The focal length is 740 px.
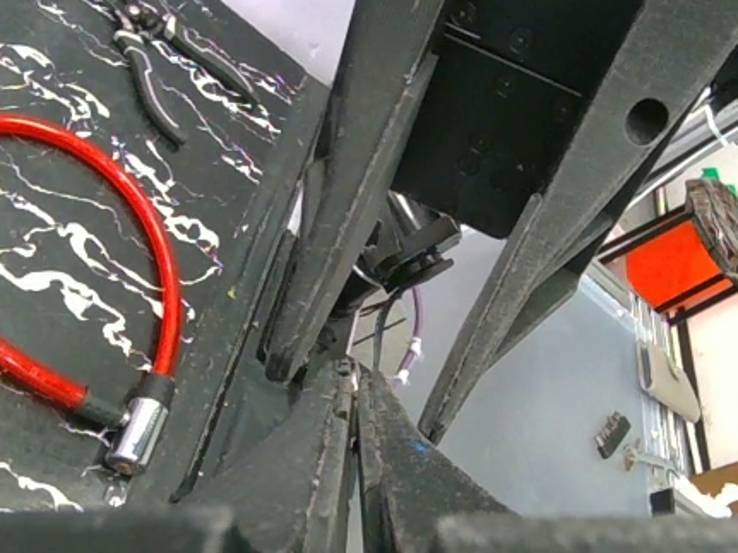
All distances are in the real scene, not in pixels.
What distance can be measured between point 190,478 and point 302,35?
0.477m

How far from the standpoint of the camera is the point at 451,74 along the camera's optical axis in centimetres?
18.2

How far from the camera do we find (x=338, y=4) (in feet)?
2.408

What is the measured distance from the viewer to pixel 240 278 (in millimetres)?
570

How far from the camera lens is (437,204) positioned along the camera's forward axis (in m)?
0.208

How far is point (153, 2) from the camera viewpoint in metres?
0.649

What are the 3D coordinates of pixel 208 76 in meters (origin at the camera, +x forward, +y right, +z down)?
(0.648, -0.141, -0.175)

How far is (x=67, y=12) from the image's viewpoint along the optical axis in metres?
0.576

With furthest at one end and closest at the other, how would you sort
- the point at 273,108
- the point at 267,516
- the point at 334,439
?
the point at 273,108
the point at 334,439
the point at 267,516

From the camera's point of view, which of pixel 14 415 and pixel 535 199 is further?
pixel 14 415

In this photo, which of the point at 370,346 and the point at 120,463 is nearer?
the point at 120,463

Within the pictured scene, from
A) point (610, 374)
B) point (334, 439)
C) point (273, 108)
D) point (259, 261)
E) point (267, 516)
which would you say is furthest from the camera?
point (610, 374)

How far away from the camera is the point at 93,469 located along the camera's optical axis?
1.387ft

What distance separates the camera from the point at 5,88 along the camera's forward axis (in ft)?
1.657

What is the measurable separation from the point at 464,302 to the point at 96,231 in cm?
37.0

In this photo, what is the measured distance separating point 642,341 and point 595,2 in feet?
2.838

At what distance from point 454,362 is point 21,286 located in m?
0.372

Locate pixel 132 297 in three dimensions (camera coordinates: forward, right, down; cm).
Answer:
(49.5, -15.8, 1.4)

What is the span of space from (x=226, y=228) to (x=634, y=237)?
4.991 ft

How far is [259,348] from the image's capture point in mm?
551

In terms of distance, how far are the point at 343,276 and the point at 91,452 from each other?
324mm

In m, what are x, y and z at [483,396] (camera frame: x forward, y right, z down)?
(0.698, 0.108, 0.113)

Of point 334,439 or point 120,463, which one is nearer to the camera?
point 334,439
